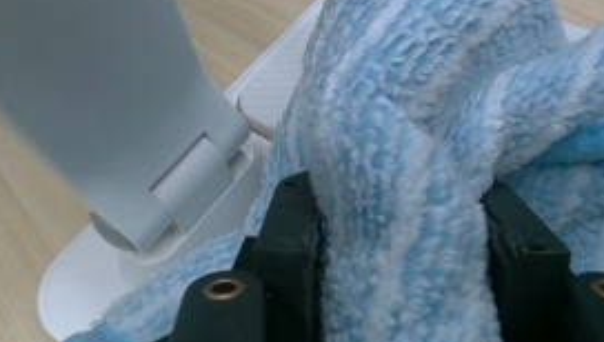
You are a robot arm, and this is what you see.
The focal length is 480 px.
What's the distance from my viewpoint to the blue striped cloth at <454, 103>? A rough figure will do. Roughly 3 in
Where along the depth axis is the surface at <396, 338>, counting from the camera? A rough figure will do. Roughly 3 in
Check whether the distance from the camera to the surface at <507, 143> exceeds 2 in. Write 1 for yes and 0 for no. 1
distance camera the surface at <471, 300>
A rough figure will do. Roughly 3 in
